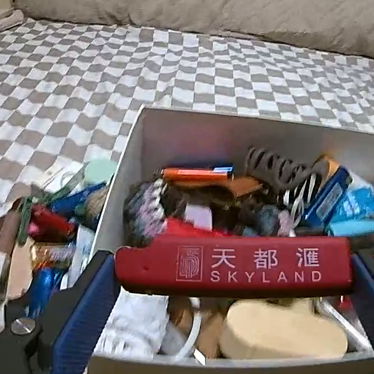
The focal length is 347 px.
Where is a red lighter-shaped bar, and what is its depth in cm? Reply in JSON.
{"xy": [233, 264], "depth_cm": 10.6}
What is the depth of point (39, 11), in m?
0.813
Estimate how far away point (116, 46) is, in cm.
76.9
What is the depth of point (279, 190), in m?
0.338
